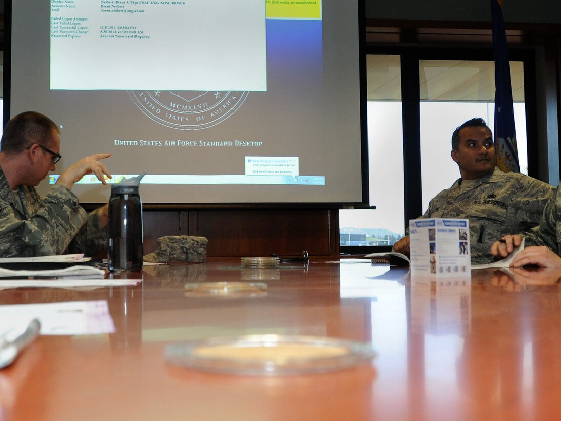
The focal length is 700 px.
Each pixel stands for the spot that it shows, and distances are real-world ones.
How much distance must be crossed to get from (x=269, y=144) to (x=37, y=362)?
3.35m

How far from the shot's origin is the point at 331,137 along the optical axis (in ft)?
12.4

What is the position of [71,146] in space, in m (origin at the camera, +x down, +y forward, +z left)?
(-0.33, 3.50, 1.07)

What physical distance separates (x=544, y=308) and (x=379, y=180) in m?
4.99

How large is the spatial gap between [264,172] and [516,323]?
3.13 meters

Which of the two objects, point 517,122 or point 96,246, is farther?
point 517,122

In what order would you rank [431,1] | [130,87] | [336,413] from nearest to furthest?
[336,413] → [130,87] → [431,1]

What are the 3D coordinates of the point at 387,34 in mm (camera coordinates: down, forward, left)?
(-1204, 4861, -723)

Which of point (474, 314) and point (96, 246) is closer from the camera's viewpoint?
point (474, 314)

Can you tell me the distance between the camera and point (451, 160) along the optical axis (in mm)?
5607

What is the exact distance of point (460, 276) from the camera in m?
1.26

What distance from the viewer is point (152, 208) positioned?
3.56 m

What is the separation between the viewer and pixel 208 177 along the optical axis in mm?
3641

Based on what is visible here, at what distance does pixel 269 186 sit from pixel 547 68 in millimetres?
2612

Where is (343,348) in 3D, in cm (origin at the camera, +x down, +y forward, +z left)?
(8, 42, -4)

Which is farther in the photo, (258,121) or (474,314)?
(258,121)

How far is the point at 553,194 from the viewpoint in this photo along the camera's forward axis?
111 inches

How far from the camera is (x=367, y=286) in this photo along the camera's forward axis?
3.38ft

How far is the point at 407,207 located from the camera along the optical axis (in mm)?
5391

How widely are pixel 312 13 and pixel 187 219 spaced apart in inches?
51.0

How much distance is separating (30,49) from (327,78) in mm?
1571

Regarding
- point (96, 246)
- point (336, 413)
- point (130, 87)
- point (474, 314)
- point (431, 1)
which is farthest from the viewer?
point (431, 1)

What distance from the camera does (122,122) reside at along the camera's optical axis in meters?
3.57
